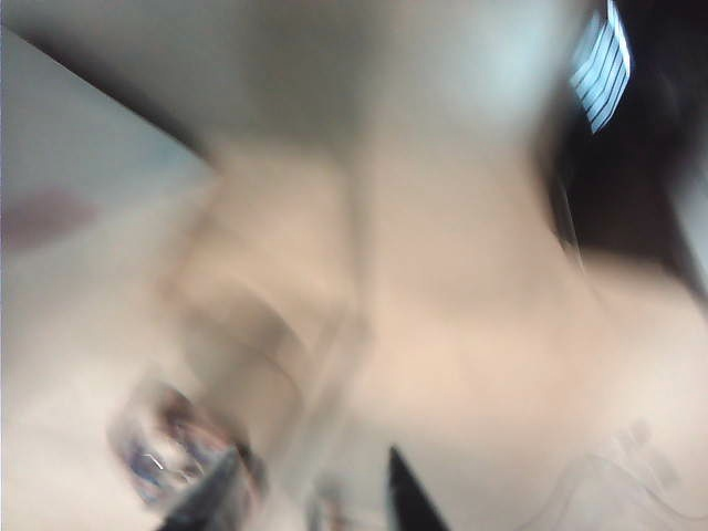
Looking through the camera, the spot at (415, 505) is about 8 cm away.
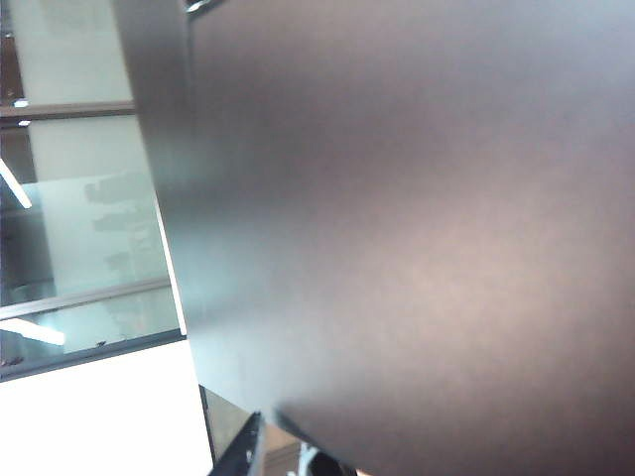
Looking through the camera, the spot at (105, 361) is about 103 cm away.
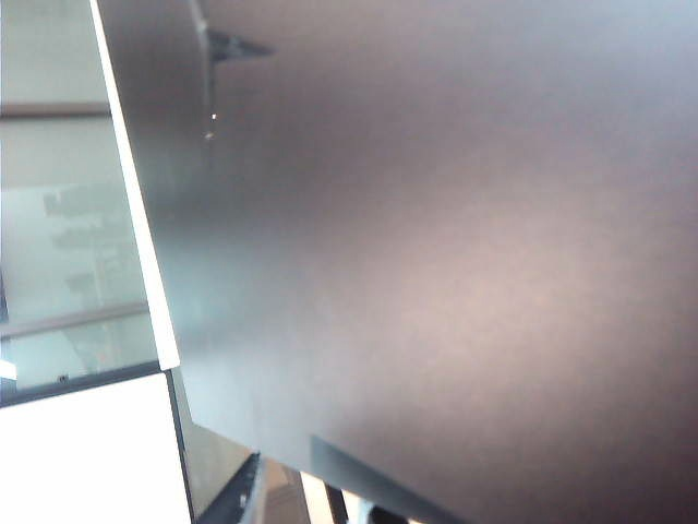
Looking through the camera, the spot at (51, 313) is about 190 cm away.
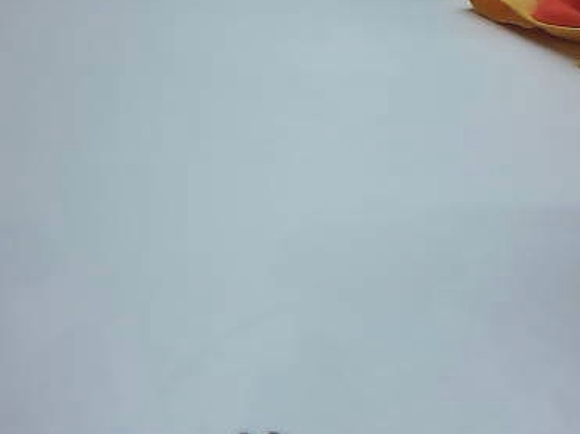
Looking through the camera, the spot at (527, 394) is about 28 cm away.
